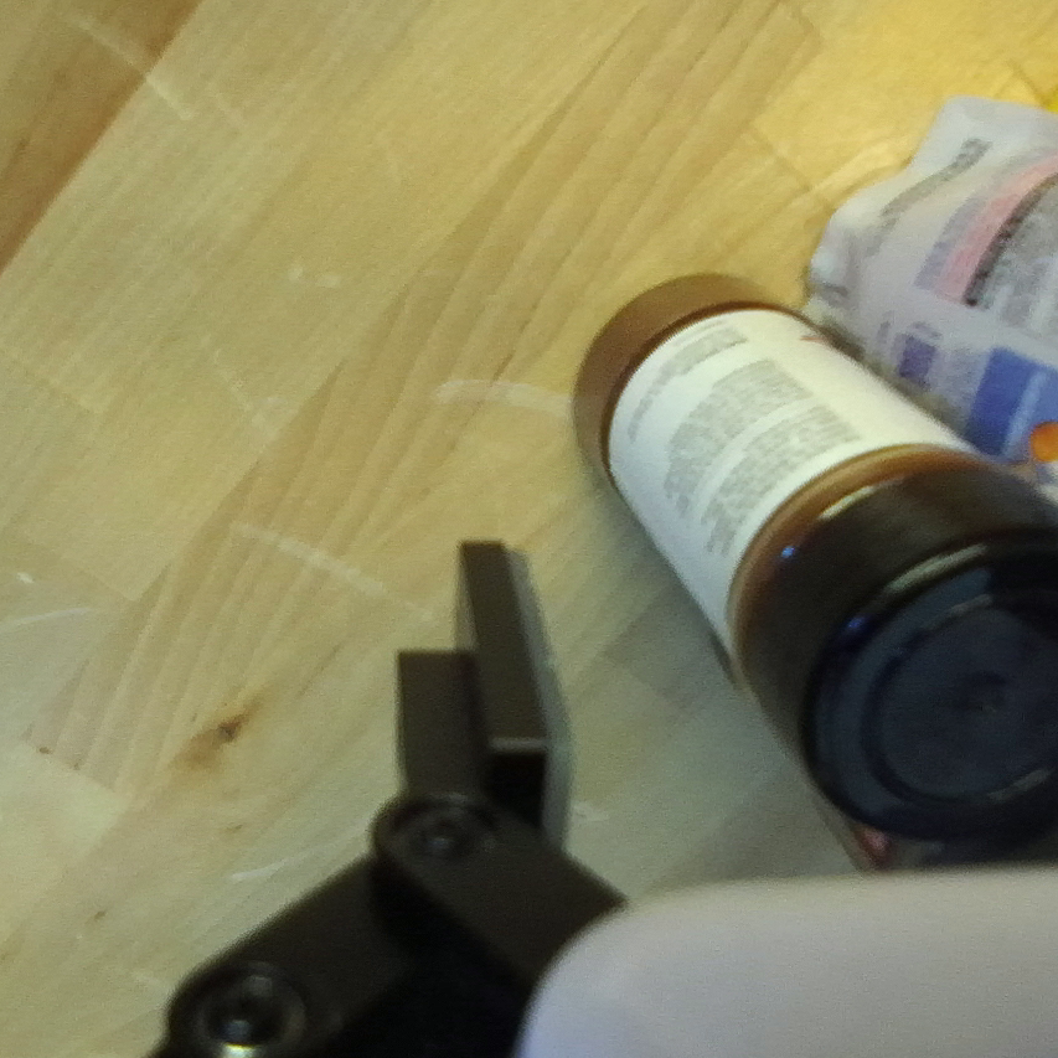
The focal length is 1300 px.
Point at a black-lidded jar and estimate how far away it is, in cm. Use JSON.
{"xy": [929, 615], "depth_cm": 14.8}
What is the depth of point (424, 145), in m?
0.22
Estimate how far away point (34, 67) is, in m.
0.21
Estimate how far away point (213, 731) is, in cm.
27.3
